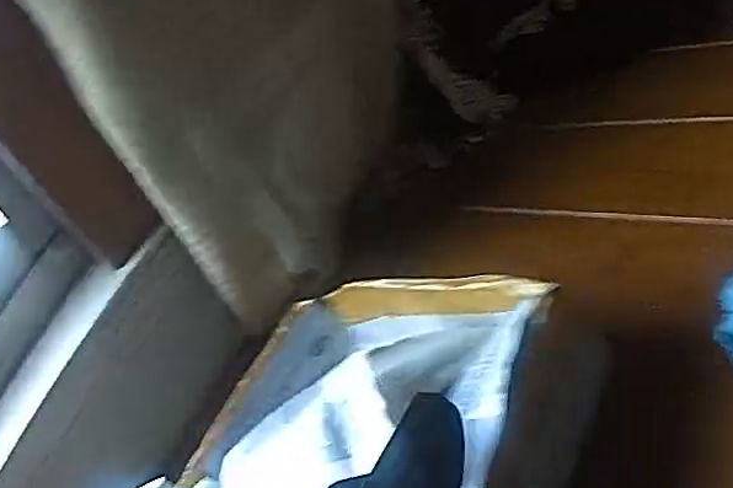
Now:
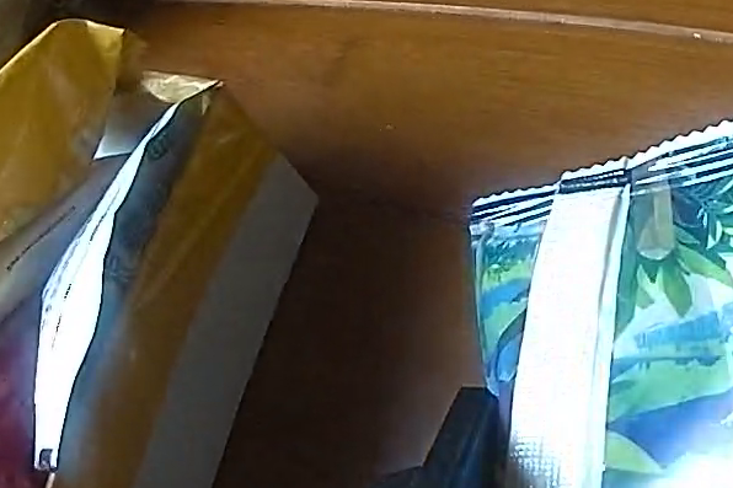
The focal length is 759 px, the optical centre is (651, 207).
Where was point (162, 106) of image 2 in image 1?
[514, 298]
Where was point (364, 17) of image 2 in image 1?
[635, 227]
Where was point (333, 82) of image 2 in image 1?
[619, 276]
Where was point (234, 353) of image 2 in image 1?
[570, 456]
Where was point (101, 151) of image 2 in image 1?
[464, 327]
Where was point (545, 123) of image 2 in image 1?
out of view
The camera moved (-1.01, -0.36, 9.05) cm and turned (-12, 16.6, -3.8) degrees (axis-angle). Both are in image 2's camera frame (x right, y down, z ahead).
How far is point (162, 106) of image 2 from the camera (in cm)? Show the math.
In image 1: (514, 298)
Lens distortion: too large to triangulate
Depth ≈ 14.3 cm
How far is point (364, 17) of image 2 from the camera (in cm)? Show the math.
In image 1: (635, 227)
Lens distortion: too large to triangulate
Depth ≈ 21.8 cm
